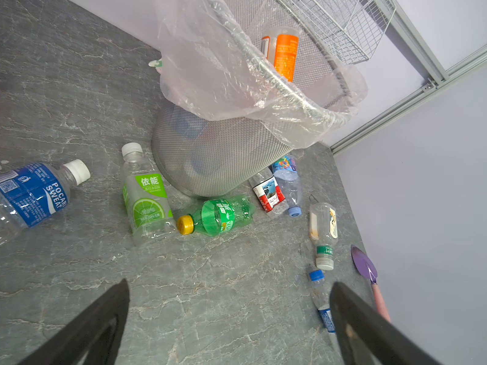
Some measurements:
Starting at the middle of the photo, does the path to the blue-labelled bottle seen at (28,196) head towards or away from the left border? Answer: towards
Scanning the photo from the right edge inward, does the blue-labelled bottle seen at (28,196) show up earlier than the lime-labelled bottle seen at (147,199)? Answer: no
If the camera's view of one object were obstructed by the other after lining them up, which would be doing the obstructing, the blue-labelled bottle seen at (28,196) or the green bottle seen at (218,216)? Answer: the blue-labelled bottle
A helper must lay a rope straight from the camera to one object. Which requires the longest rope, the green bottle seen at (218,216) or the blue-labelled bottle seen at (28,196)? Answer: the green bottle
